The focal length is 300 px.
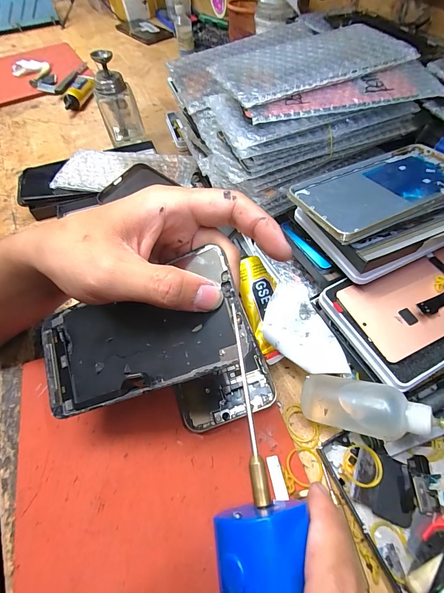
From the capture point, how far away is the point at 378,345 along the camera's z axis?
228mm

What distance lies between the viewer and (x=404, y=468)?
0.211 meters

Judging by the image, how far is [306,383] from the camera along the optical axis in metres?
0.236

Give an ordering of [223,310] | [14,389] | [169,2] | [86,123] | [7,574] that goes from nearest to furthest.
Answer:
[223,310], [7,574], [14,389], [86,123], [169,2]

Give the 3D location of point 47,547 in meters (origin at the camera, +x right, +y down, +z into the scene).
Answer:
(-0.117, 0.170, 0.216)

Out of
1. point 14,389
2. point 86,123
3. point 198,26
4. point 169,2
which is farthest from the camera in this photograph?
point 169,2

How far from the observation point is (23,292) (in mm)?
228

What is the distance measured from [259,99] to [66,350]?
0.244m

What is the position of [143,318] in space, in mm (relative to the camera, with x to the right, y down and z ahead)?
(-51, 14, 203)

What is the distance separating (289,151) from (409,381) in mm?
213

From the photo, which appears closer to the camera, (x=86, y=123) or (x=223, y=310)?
(x=223, y=310)

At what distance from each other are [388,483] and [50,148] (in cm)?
60.9

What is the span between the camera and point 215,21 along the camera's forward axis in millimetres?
652

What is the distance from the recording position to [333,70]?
249 mm

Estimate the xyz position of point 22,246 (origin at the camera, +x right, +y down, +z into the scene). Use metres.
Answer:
(-0.122, -0.031, 0.195)

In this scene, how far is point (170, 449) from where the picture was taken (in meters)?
0.241

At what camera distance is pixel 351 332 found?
0.794 ft

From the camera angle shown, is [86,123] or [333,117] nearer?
[333,117]

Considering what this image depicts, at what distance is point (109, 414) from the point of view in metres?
0.261

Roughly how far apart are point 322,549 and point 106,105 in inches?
20.72

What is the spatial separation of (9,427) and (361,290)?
319mm

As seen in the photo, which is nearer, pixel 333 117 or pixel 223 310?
pixel 223 310

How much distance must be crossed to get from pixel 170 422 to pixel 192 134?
33.1cm
